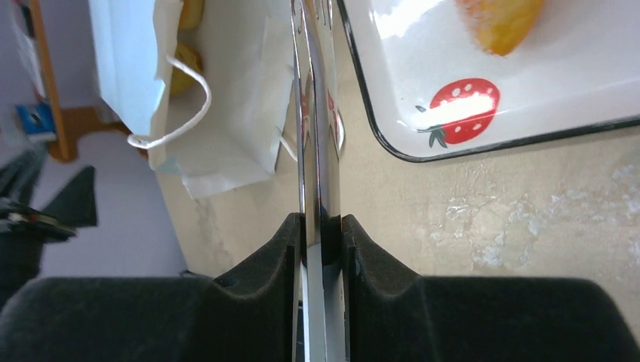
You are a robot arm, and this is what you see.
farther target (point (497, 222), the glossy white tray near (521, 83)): Point (497, 222)
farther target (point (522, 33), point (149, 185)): Point (149, 185)
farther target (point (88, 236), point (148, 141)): Point (88, 236)
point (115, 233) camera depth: 70.1 centimetres
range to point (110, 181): 70.5 centimetres
